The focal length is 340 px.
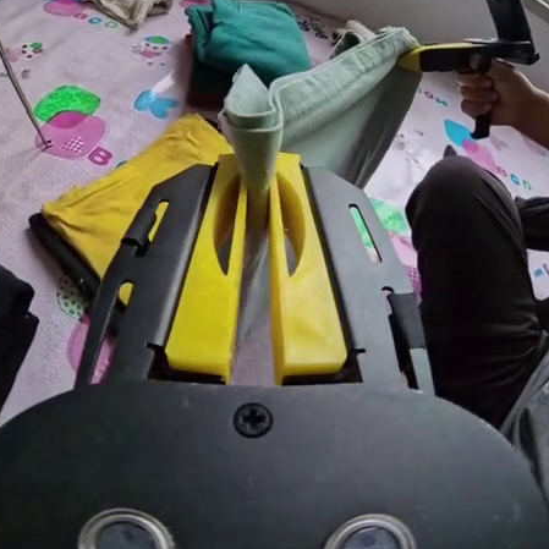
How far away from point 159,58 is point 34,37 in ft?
1.569

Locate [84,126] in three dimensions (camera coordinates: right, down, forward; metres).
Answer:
(-0.481, -0.346, 0.724)

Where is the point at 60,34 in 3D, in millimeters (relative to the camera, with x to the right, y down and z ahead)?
(-746, -770, 828)

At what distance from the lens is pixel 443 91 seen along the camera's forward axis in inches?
52.18

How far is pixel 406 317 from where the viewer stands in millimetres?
79

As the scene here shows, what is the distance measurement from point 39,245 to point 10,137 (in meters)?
0.332

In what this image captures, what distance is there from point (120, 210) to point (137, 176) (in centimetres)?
10.1

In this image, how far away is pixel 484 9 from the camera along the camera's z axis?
3.616 ft

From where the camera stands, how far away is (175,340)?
0.072 m

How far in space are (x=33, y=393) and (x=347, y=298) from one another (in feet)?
2.031

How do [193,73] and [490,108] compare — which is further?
[193,73]

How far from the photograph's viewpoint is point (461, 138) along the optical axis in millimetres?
1188

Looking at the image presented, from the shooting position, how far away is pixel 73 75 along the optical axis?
776mm

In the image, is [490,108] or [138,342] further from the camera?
[490,108]

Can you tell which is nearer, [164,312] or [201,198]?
[164,312]

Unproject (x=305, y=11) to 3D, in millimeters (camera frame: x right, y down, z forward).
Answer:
(173, -1207, 1289)

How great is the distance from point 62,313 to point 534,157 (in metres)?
1.931

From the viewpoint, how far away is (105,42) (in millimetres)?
867

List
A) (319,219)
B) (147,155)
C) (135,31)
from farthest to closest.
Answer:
(135,31) → (147,155) → (319,219)

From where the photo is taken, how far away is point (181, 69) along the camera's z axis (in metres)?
0.902

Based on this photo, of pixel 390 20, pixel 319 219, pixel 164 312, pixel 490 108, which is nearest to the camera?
pixel 164 312

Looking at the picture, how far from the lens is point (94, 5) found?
3.063ft

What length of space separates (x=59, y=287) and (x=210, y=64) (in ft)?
2.093
